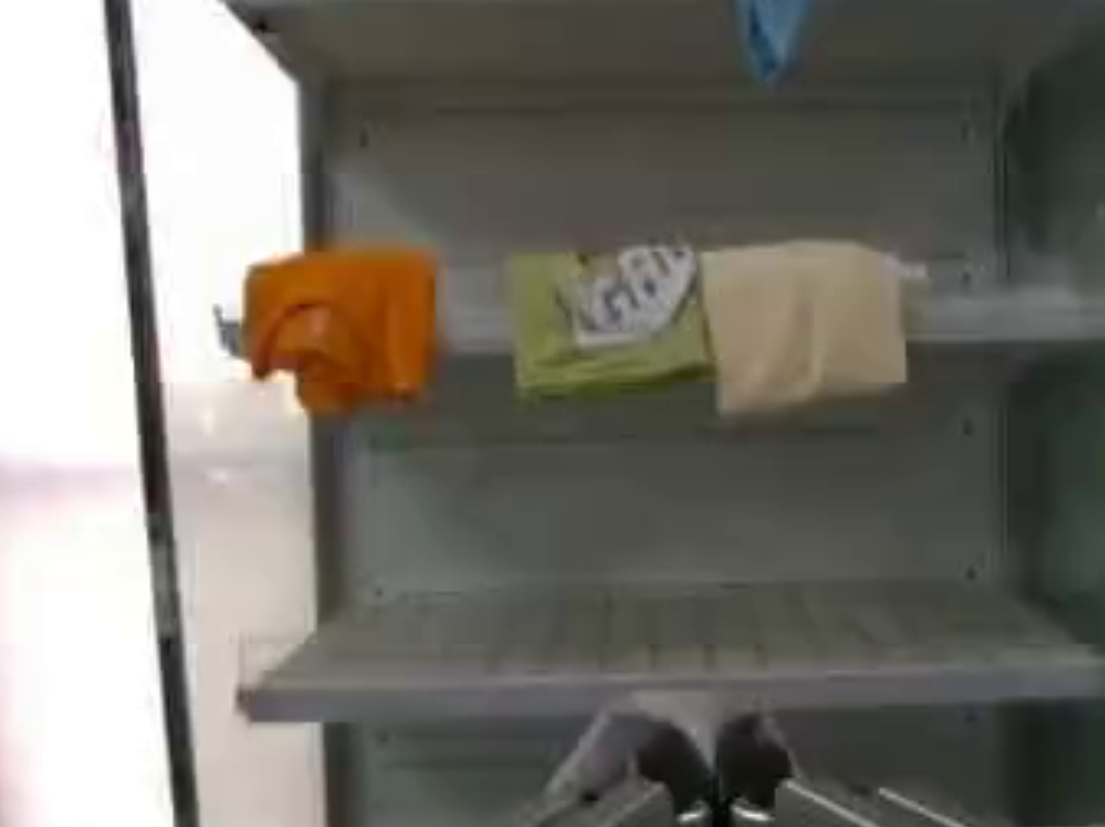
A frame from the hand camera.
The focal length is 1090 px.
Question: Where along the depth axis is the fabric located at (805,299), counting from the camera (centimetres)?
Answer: roughly 104.7 cm

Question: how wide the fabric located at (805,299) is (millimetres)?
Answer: roughly 184 mm

